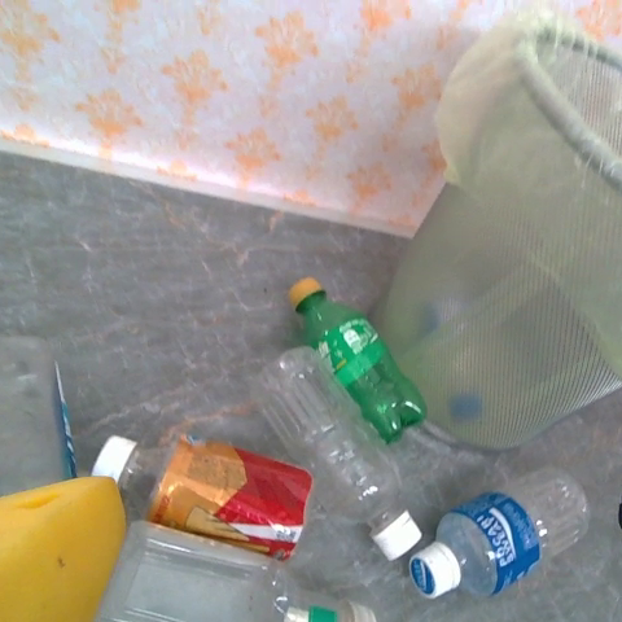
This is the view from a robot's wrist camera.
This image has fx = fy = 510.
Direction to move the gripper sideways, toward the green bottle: left.
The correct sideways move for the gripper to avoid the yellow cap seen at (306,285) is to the right.
